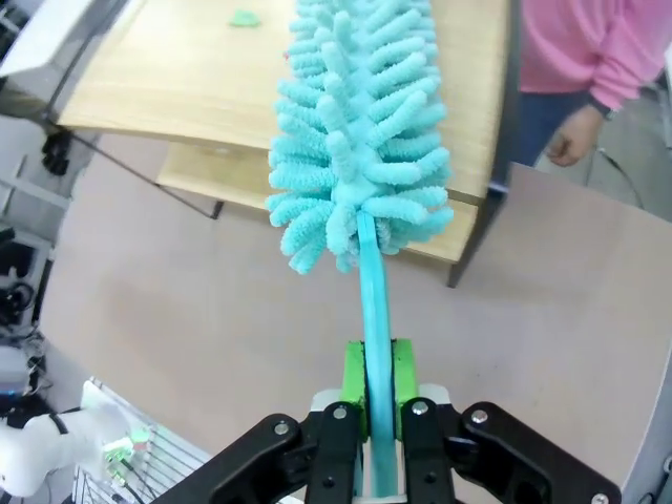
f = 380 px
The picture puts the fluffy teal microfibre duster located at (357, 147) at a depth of 15 cm.
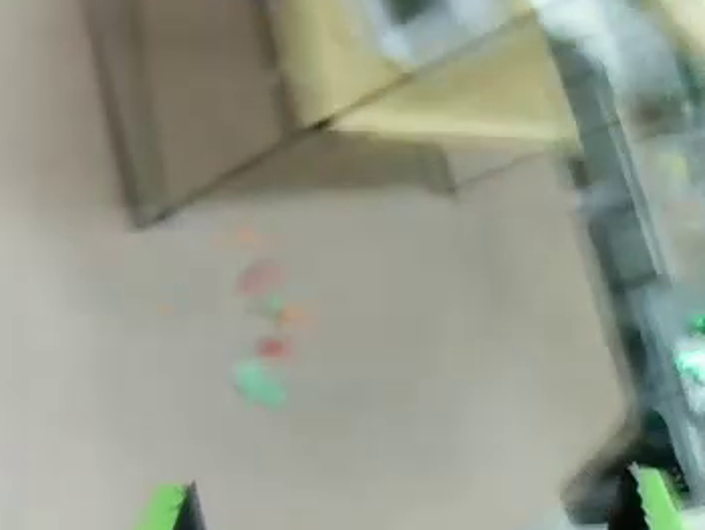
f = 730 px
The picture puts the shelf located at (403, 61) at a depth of 45 cm.
